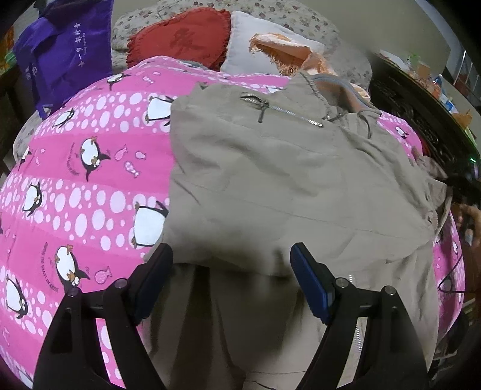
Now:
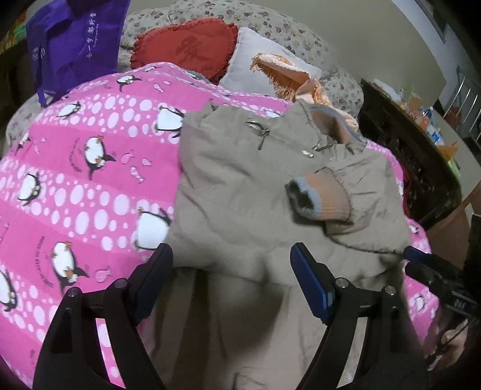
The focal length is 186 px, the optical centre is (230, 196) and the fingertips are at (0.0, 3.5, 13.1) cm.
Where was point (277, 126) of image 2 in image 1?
[277, 99]
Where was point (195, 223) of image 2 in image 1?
[190, 214]
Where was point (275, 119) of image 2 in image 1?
[276, 93]
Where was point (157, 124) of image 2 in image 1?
[147, 115]
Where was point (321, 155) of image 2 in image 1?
[331, 124]
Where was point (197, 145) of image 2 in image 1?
[186, 128]
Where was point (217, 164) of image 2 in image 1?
[210, 146]
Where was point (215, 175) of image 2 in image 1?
[208, 159]
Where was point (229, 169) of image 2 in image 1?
[224, 149]
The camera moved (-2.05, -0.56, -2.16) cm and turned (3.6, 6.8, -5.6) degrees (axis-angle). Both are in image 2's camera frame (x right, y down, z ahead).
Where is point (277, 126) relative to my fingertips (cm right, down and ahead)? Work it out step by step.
Same point in image 1: (277, 99)
Lens distortion: too large to triangulate
Depth by eye ≈ 24.3 cm
Right of the camera ≈ 6.5 cm
Down from the camera ≈ -9.9 cm
From the fingertips = (right, down, depth) − fingertips = (6.5, -9.9, 24.3) − (0.0, 3.5, 13.1) = (6.5, -13.4, 11.2) cm
If I closed now, would that point be between the fingertips? no
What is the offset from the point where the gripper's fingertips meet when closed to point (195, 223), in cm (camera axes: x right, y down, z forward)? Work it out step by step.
Same point in image 1: (190, 214)
Lens distortion: small
Without the rotation = (190, 214) rotated by (-3.6, -6.8, 5.6) degrees = (164, 221)
Shift in x = 164 − 195 = -31 px
Pixels from centre = 164 − 230 = -66 px
Depth = (focal length × move right − pixels from centre × move ahead) / shift = (186 × (-2.05) − (-66) × (-2.16)) / (-31) = (-381.3 − 142.56) / (-31) = -523.86 / (-31) = 16.9 cm
Right of the camera ≈ -3.3 cm
Down from the camera ≈ 2.6 cm
From the fingertips = (right, down, depth) − fingertips = (-3.3, 2.6, 16.9) − (0.0, 3.5, 13.1) = (-3.3, -0.9, 3.8) cm
If I closed now, would that point be between the fingertips? no
